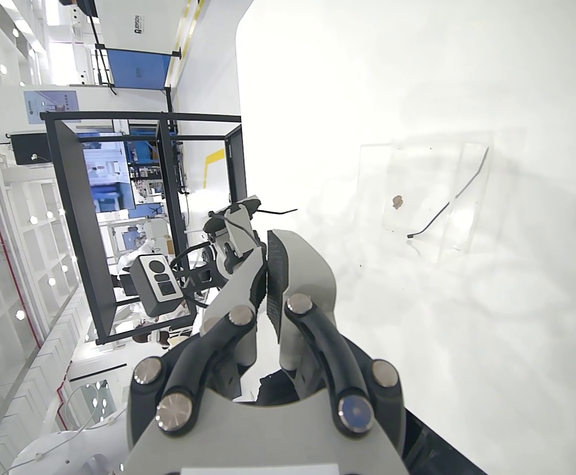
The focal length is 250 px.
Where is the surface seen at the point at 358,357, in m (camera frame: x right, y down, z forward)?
(0.021, 0.036, 0.076)

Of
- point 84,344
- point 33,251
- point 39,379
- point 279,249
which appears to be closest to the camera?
point 279,249

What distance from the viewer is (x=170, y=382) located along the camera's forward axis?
6.2 centimetres

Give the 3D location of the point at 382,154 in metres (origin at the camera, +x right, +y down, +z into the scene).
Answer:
(0.103, -0.090, 0.267)

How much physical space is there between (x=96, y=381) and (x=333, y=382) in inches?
213.45

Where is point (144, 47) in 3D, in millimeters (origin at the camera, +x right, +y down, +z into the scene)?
(-1522, -2017, 2390)

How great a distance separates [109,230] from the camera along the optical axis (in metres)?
3.19

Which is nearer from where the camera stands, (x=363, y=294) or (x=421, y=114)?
(x=421, y=114)

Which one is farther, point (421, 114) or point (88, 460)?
point (88, 460)

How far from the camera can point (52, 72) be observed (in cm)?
339.2

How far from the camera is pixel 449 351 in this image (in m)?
0.24

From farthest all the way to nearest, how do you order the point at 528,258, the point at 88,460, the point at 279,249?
the point at 88,460, the point at 528,258, the point at 279,249

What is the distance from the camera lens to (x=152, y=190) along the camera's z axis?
9.772 ft

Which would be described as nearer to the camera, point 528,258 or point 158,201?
point 528,258

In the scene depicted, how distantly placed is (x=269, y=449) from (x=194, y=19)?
3.23 m

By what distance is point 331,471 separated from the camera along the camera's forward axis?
4.8 cm

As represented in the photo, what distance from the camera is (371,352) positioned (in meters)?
0.34

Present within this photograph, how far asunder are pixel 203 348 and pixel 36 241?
5.42m

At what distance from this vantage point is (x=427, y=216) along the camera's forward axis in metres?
0.24

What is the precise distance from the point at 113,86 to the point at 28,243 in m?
2.85

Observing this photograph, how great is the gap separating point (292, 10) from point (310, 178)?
0.851 feet

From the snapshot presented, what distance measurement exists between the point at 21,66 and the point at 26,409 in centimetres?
477.7

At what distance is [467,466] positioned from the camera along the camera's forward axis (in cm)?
26.3
